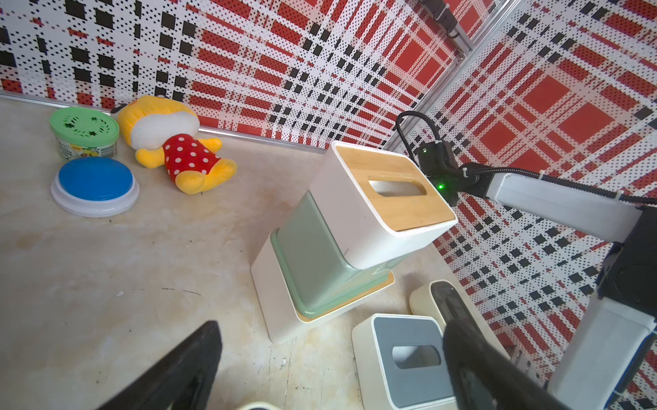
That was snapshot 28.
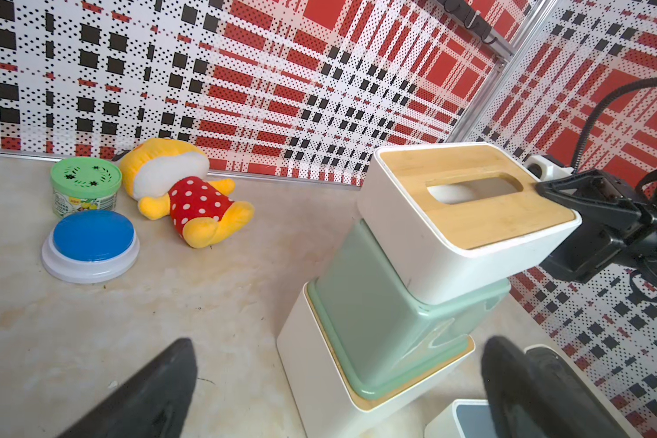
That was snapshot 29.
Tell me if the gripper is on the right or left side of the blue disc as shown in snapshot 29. right
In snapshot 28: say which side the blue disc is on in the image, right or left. left
